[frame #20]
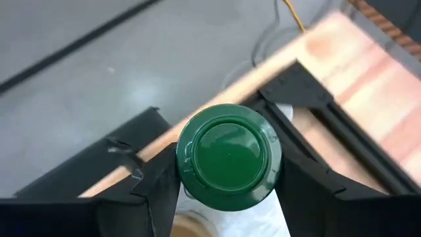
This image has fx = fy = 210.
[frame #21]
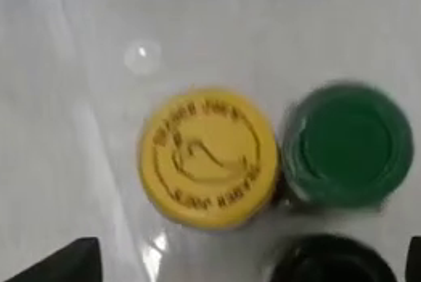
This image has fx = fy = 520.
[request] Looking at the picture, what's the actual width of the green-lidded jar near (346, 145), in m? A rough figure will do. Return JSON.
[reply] {"estimate_m": 0.05}
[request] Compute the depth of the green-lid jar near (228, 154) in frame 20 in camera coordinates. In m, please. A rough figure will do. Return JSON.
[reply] {"estimate_m": 0.09}
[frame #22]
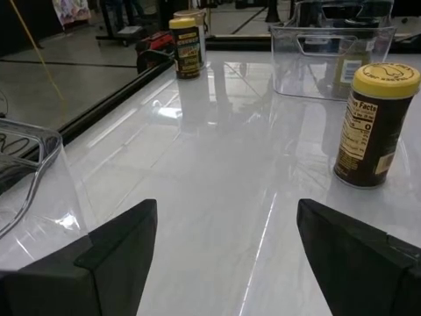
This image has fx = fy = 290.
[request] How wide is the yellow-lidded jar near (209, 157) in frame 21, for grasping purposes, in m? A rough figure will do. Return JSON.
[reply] {"estimate_m": 0.05}
